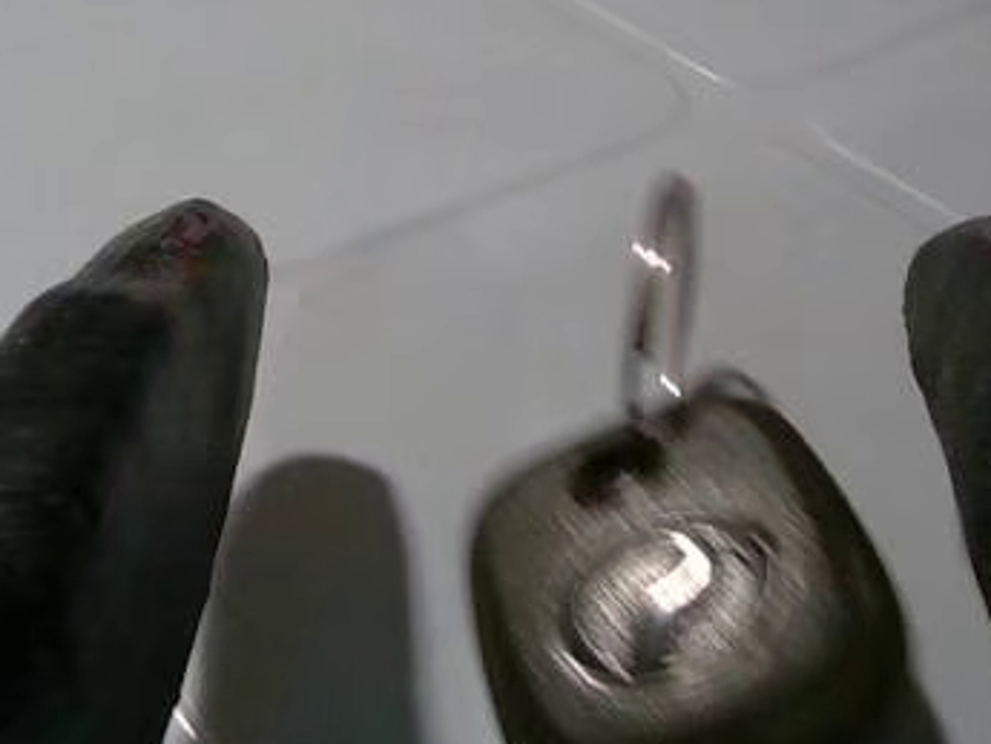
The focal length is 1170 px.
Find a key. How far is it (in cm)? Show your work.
Position in the image: (690, 621)
Edge pixels: (485, 675), (841, 494)
Size in the image = √((841 - 485)² + (675 - 494)²) = 399 px
True size ≈ 3.3 cm
Distance = focal length · true size / size in the image = 1170 · 3.3 / 399 = 9.7 cm
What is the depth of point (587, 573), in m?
0.095
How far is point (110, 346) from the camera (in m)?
0.072
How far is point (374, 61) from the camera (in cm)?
17.8
